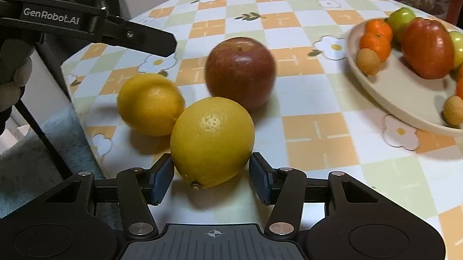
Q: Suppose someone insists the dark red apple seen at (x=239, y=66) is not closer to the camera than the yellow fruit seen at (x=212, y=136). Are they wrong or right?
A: right
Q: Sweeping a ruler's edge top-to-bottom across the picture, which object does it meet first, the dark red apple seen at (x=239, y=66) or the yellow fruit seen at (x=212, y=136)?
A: the dark red apple
